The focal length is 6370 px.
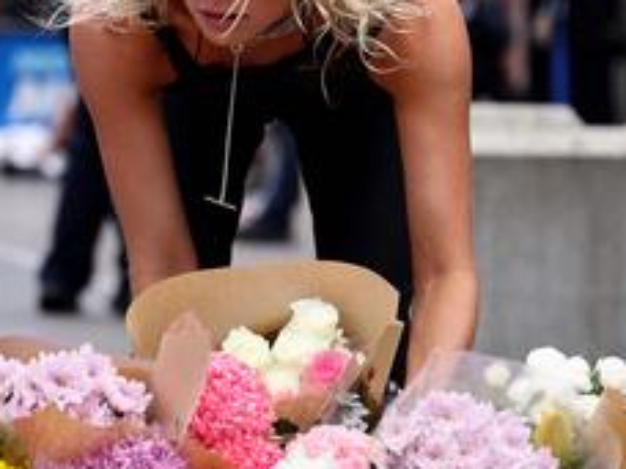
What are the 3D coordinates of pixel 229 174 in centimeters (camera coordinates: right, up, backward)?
(-13, 10, -1016)

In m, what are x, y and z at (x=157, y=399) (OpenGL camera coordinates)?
(-0.18, -0.19, -7.20)

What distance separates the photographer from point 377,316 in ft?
26.2

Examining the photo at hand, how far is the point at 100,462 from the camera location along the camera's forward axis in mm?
6996

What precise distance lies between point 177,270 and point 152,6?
0.62 m

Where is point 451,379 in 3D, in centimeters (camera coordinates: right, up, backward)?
(15, -16, -697)

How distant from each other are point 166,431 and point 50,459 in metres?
0.23

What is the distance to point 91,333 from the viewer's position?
68.6 ft

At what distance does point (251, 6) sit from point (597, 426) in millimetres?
2002

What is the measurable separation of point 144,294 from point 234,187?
7.57 feet

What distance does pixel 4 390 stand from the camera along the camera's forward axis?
22.9ft

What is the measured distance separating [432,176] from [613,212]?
956 centimetres

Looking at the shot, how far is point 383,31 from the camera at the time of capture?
927cm

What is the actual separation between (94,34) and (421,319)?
666mm

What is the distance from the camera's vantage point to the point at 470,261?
9.26 meters

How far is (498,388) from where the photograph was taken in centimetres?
700

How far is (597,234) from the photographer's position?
18875 mm

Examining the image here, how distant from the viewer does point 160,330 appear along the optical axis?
7856mm
